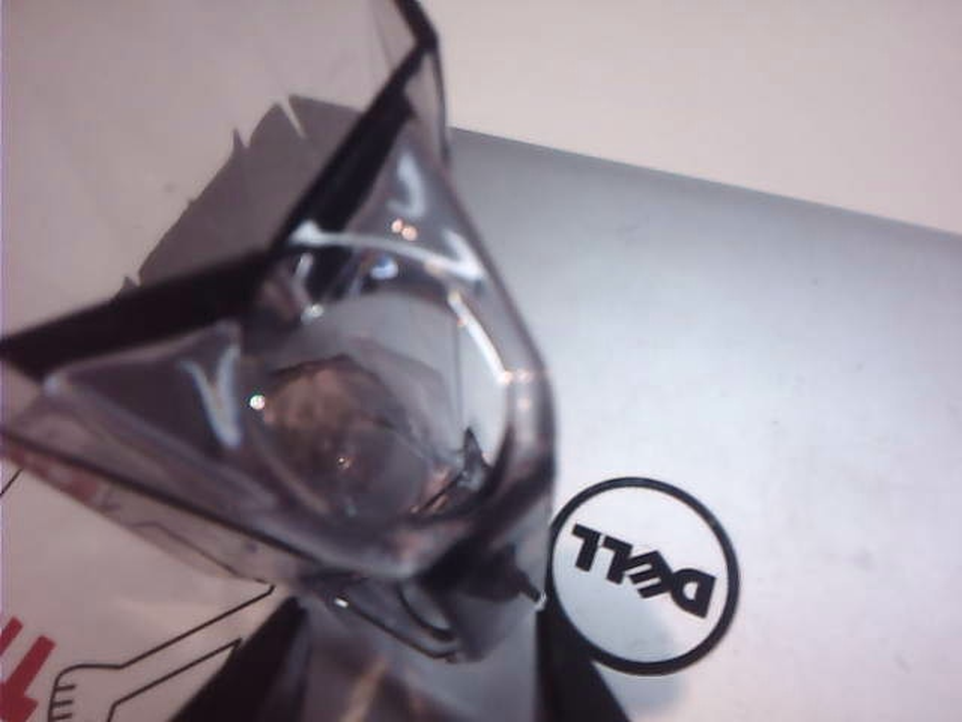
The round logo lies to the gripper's right.
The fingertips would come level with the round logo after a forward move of 3.8 cm.
